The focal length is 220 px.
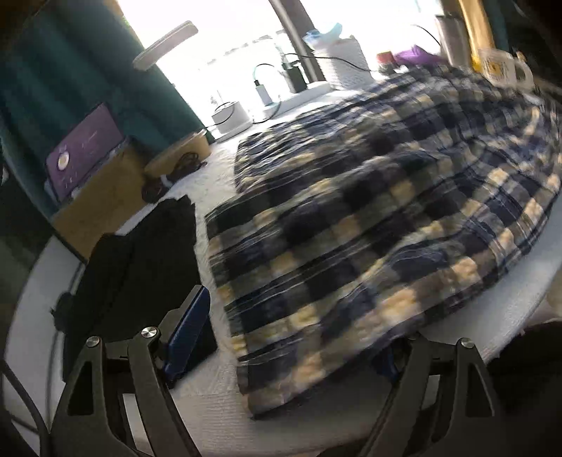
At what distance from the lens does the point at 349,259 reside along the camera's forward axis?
0.122 metres

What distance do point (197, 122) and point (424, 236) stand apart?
1.714 ft

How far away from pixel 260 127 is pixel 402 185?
0.387 metres

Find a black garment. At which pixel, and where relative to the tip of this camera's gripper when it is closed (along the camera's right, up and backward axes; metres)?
[136,260], offset (-0.184, 0.000, -0.102)

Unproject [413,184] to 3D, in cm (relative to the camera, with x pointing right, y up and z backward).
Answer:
(9.1, 3.4, -12.5)

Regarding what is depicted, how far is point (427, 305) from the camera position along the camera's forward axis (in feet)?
0.232

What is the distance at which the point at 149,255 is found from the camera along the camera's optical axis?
22.9 centimetres

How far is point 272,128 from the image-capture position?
1.199 ft

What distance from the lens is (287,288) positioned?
12.6cm

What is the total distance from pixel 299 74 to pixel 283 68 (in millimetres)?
43

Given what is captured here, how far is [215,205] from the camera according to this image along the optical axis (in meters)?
0.261

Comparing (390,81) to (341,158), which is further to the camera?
(390,81)

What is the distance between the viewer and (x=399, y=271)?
8.8cm

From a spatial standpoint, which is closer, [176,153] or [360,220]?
[360,220]

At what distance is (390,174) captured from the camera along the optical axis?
13.4 cm

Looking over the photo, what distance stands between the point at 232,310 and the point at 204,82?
590 millimetres

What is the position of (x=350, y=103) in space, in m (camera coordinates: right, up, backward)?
(0.115, 0.214, -0.295)

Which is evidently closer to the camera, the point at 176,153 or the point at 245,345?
the point at 245,345

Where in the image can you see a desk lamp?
(164,46)

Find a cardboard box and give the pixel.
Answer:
[94,197]
